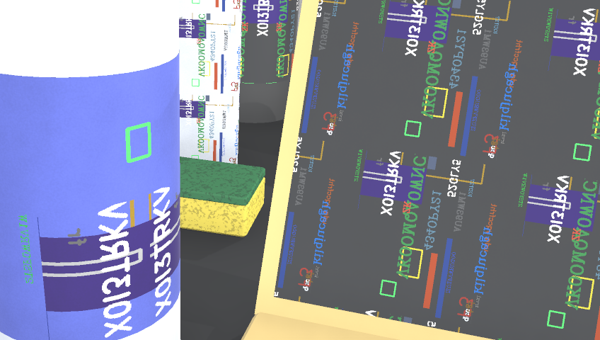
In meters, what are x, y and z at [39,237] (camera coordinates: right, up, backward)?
(-0.100, -0.026, -0.265)

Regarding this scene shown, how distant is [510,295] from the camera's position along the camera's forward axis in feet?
1.116

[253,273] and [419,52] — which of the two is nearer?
[419,52]

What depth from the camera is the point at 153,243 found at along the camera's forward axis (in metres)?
0.290

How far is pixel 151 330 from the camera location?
304mm

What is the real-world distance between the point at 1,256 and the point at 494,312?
0.228m

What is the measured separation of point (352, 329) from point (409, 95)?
123 mm

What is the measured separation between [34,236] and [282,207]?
136 millimetres

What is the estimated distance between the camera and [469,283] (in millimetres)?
344

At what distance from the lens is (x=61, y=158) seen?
253 mm

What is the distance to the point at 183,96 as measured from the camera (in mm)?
518

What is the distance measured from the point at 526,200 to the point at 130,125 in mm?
195

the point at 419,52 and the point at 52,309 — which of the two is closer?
the point at 52,309

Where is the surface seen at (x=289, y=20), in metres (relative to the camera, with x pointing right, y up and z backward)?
(-0.010, 0.142, -0.656)

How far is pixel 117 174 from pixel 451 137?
6.67 inches

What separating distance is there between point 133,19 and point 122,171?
0.058 meters

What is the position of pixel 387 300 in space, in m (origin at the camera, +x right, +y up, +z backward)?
(0.045, -0.067, -0.352)

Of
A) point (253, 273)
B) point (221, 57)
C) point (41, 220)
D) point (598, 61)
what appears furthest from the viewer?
point (221, 57)

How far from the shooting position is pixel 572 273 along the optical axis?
335 mm

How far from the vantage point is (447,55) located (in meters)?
0.349

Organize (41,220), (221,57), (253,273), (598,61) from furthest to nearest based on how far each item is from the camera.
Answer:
1. (221,57)
2. (253,273)
3. (598,61)
4. (41,220)

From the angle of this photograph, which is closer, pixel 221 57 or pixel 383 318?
pixel 383 318

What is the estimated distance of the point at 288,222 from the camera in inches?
14.29
